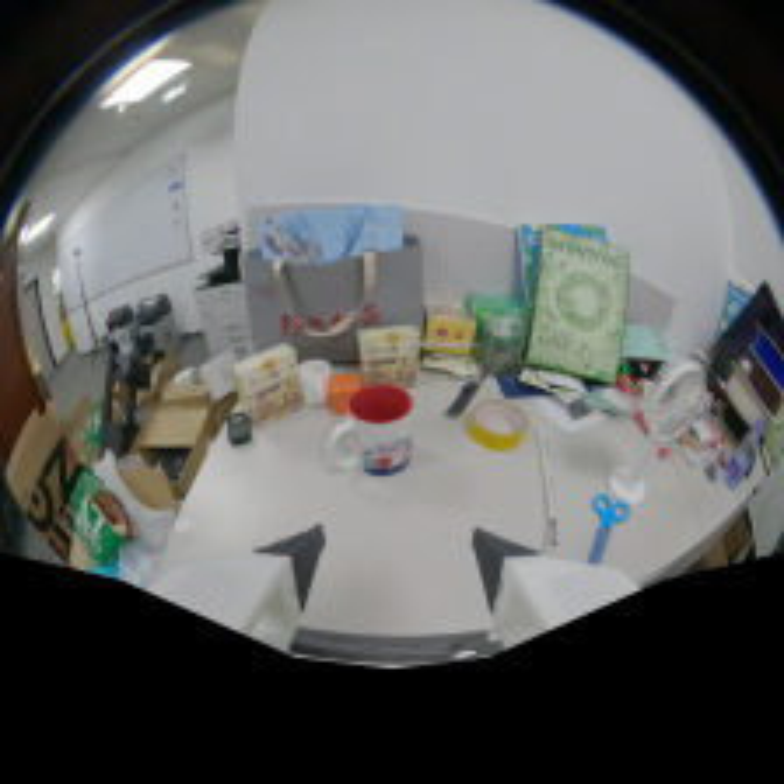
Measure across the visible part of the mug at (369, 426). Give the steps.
Physical size ~ 11.4 cm
Edges: (369, 386), (369, 474)
Size in pixels = 474 - 386 = 88 px
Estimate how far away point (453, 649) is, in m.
0.233
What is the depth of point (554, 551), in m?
0.278
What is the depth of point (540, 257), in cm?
50.4
